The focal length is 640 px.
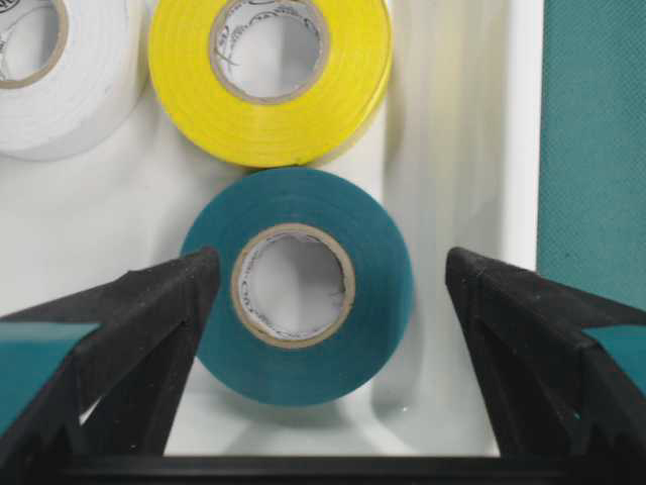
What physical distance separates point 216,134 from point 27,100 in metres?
0.061

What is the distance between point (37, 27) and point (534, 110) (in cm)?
16.3

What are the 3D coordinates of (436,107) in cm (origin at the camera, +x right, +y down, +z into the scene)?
(3.9, -4.2, 20.6)

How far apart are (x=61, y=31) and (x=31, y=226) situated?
6.5 centimetres

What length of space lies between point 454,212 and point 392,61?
5.3 cm

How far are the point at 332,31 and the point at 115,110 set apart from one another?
2.91 inches

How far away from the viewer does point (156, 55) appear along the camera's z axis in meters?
0.194

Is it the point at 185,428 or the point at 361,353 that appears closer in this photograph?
the point at 361,353

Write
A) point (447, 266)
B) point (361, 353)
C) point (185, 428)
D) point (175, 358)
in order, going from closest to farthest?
point (175, 358) → point (447, 266) → point (361, 353) → point (185, 428)

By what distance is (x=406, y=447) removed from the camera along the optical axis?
194 mm

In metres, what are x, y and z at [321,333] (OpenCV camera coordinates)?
(0.002, 0.028, 0.188)

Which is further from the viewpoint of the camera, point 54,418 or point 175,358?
point 175,358

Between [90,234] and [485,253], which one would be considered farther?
[90,234]

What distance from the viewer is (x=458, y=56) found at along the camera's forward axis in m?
0.198

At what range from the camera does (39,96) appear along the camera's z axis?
0.198 m

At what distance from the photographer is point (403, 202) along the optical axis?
206mm

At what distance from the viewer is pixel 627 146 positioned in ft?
0.663

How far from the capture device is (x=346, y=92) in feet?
0.621

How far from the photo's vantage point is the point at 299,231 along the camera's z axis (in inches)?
7.49

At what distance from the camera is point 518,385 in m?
0.130

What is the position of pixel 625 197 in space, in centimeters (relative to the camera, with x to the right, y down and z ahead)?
(9.8, -1.3, 20.1)

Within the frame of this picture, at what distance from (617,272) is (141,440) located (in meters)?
0.151

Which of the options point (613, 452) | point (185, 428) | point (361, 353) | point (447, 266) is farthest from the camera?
point (185, 428)
